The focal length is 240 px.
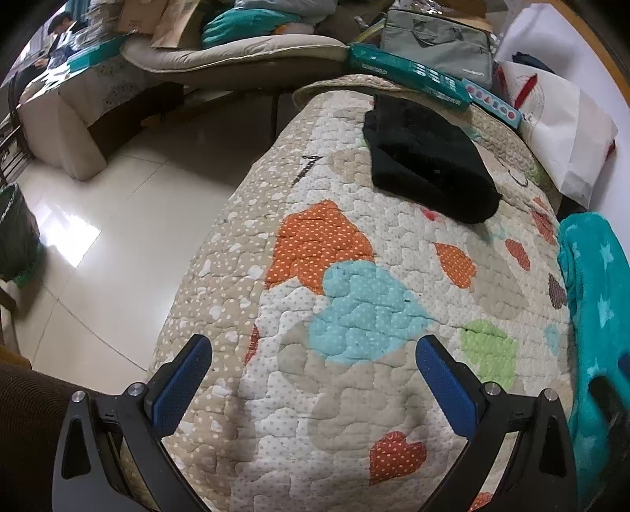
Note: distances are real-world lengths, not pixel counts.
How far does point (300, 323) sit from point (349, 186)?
155mm

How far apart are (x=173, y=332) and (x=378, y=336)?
166 millimetres

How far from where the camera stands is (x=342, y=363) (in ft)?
0.493

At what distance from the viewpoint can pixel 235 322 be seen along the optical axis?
0.531 ft

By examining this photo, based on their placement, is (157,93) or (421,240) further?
(157,93)

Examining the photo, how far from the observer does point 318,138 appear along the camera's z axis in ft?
0.986

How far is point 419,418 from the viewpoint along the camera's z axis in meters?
0.135

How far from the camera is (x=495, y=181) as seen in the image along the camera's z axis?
12.98 inches

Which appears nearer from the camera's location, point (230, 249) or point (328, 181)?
point (230, 249)

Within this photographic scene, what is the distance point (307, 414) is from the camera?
0.129 m

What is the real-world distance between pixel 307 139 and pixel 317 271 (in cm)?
21.2

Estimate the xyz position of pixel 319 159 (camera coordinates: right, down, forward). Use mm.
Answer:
(7, -126, 270)

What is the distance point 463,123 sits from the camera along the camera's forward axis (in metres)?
0.461

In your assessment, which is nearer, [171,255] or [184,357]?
[184,357]

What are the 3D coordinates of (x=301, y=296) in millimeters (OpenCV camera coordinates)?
(-9, 23, 174)

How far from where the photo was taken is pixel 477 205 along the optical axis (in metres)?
0.240

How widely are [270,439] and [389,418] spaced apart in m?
0.078

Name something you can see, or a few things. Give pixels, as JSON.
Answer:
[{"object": "glossy tiled floor", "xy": [98, 220]}]
